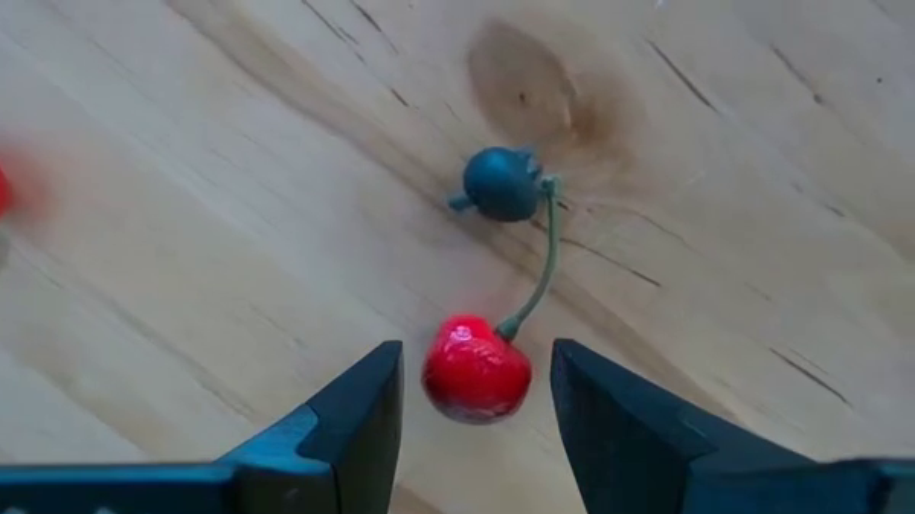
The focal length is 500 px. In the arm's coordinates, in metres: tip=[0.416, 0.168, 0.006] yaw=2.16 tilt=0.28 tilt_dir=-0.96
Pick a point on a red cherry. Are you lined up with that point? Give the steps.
Red cherry: pixel (476, 380)
Where the gripper would land: (488, 361)
Error right in the picture ≈ 0.000 m
Error up in the picture ≈ 0.001 m
Picture right, in the arm's axes = (cos(yaw), sin(yaw)) = (cos(2.16), sin(2.16)) = (-0.556, 0.831)
Picture up, in the arm's axes = (-sin(yaw), cos(yaw)) = (-0.831, -0.556)
Move = error right × picture right + error up × picture up = 0.000 × (-0.556, 0.831) + 0.001 × (-0.831, -0.556) = (-0.001, -0.001) m
New position = tip + move = (0.416, 0.168) + (-0.001, -0.001) = (0.415, 0.167) m
Length of the move = √((-0.001)² + (-0.001)²) = 0.001 m
Lined up (within 0.02 m)? 0.001 < 0.02, so yes
